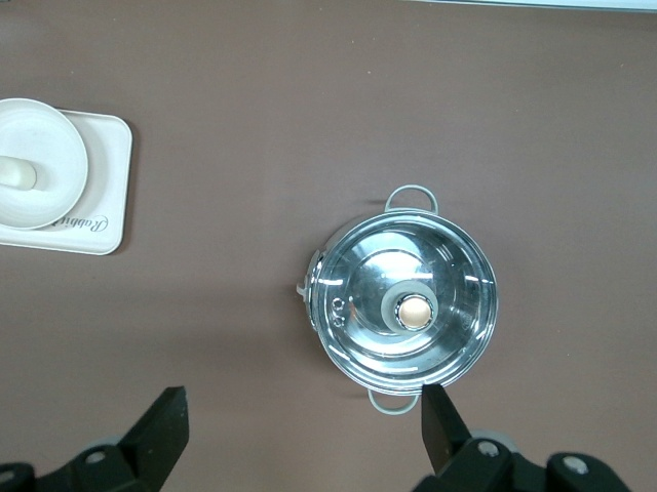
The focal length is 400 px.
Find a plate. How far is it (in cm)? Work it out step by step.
Location: (37, 133)
Edge pixels: (44, 104), (44, 226)
Apparent size = 226 - 104 = 122 px
Real size ≈ 19.1 cm
Depth = focal length · real size / apparent size = 400 · 19.1 / 122 = 62.6 cm
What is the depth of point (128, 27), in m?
0.624
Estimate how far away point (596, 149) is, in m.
0.652
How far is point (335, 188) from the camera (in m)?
0.643
